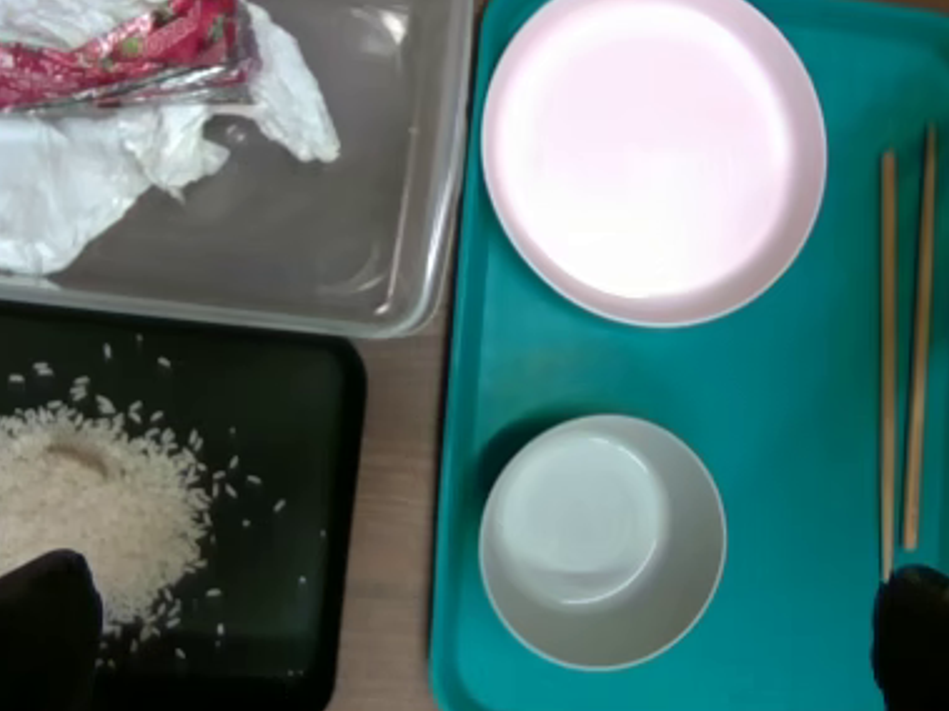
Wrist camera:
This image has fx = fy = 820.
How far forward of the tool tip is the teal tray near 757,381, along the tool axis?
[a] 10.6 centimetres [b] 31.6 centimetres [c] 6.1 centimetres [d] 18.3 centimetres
[b]
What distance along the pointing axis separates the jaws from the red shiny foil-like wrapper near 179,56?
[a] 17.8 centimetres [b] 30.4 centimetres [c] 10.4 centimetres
[b]
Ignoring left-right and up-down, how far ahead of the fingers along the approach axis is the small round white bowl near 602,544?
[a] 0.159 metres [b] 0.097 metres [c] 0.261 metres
[c]
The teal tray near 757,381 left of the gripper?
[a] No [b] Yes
[a]
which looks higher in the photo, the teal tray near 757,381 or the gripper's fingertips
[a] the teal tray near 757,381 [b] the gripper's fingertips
[a]
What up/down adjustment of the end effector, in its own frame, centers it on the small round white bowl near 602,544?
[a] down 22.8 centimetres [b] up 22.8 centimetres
[a]
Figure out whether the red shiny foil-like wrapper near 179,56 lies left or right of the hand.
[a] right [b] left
[b]
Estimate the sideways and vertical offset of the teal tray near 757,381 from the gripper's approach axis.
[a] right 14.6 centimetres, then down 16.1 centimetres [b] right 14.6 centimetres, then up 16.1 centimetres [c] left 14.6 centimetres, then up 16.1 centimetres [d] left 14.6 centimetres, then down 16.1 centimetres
[a]
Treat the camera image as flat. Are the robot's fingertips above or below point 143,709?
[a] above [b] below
[a]
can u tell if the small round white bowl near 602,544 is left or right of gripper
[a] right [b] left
[a]
